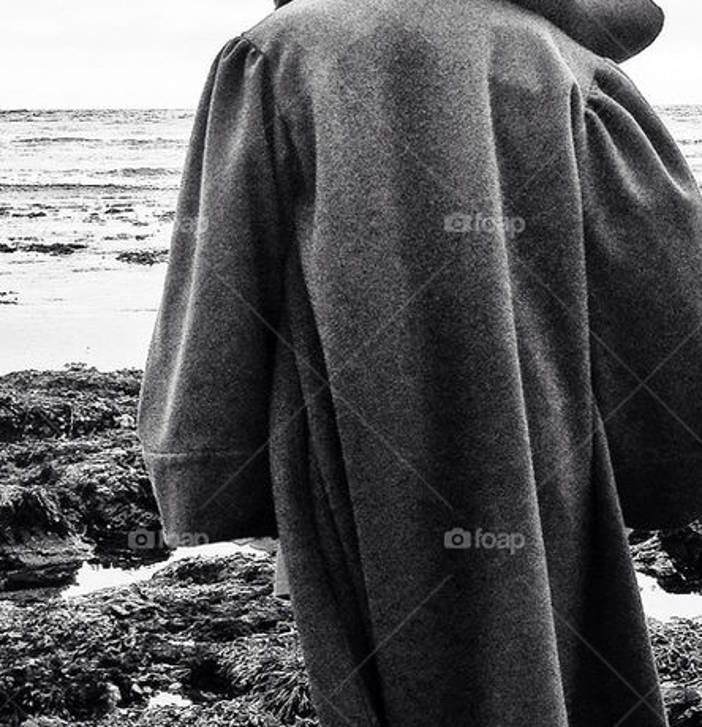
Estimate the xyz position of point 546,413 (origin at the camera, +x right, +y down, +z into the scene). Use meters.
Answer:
(0.29, 0.07, 1.87)

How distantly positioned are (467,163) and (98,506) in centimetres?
377

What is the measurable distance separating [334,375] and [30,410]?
4.78 m

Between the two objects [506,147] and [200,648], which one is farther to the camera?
[200,648]

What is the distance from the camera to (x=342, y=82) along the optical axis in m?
1.75

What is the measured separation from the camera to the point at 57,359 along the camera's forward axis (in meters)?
8.39

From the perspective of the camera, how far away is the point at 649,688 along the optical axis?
1956mm

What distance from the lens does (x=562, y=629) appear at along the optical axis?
6.37ft

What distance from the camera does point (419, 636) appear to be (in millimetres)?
1841

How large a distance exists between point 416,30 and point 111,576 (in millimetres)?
3331

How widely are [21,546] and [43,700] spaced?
4.76ft

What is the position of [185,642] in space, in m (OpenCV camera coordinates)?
(-0.48, 0.81, 3.88)

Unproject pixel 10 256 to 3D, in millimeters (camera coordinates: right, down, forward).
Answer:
(-3645, -1169, 13922)

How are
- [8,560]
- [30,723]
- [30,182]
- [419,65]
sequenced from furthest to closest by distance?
[30,182]
[8,560]
[30,723]
[419,65]

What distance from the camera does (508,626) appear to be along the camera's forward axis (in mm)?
1817

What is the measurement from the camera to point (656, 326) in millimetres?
1917

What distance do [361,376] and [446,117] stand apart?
382 mm

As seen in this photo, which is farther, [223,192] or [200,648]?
[200,648]

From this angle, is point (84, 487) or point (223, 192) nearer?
point (223, 192)

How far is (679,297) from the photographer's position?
1.91 metres

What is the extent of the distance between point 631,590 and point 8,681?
7.26ft

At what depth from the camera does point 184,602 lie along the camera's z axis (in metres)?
4.15

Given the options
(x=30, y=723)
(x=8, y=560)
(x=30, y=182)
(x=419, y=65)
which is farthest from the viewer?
(x=30, y=182)
